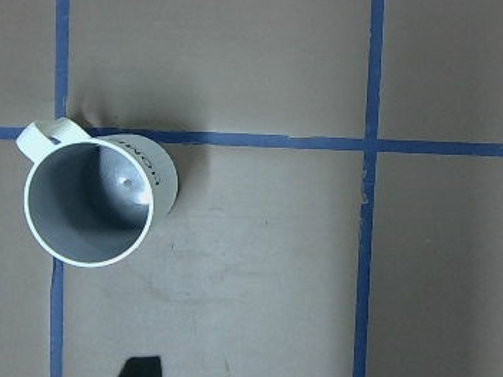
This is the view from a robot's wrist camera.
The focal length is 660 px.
1. Along the gripper's pointing direction, would the cup seen at (x=96, y=189) lie beyond a 850 millimetres advance?
A) Yes B) No
B
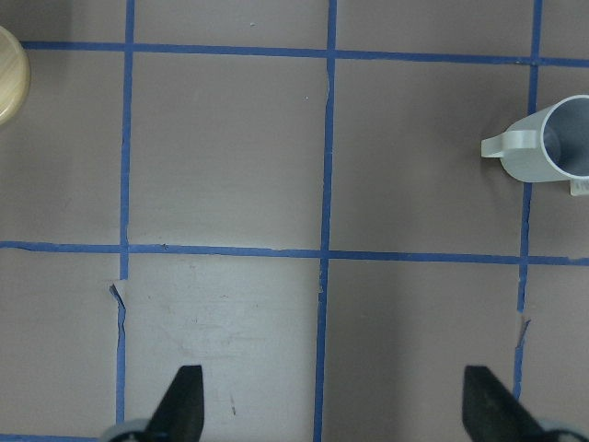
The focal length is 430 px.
2. Along the gripper's pointing direction, would the cup seen at (x=526, y=154) lie beyond a 200 millimetres advance?
A) Yes B) No
A
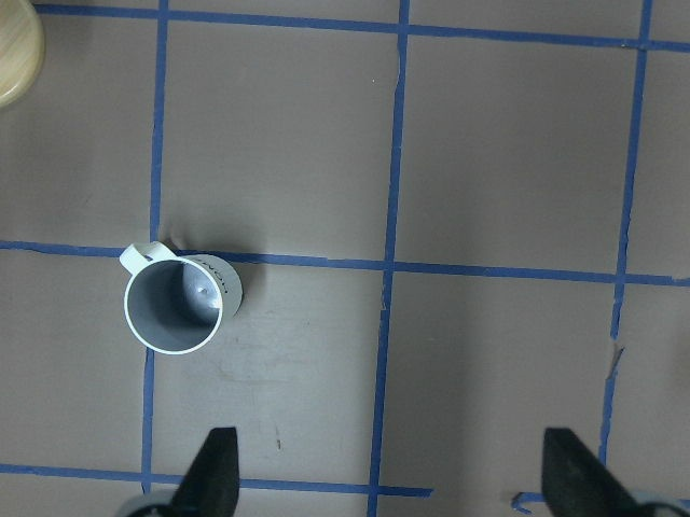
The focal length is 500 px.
3. Along the gripper's pointing direction, would the cup seen at (x=180, y=298) lie beyond a 200 millimetres advance?
A) Yes B) No
A
